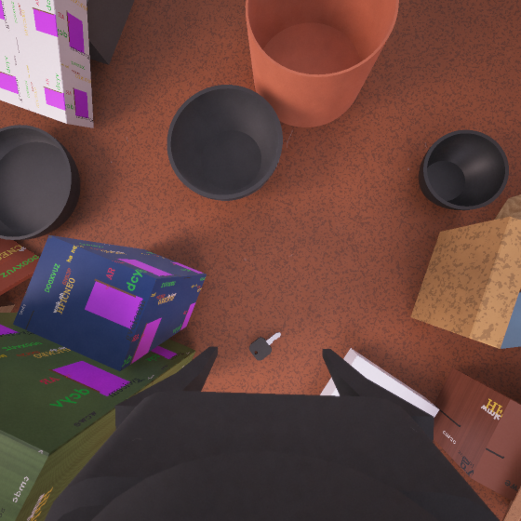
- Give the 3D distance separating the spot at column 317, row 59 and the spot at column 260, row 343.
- 13.1in
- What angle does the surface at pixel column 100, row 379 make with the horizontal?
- 79 deg
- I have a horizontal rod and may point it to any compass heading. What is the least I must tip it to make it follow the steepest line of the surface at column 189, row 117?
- 73 deg
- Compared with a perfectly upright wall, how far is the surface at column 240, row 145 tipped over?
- 90 deg
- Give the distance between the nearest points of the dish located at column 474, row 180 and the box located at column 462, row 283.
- 0.7in
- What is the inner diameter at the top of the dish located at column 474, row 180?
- 2.9in
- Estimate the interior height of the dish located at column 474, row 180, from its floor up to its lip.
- 1.1in
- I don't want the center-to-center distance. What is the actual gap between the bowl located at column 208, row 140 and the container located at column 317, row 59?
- 0.6in
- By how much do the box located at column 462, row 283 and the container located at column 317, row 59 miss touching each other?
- 6.7in
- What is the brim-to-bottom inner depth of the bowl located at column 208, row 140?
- 1.4in
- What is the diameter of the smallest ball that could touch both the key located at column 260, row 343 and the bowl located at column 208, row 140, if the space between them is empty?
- 5.9in
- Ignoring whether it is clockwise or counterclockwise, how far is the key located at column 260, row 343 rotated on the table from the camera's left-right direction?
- 38 deg
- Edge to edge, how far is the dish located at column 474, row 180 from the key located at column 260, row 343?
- 8.2in
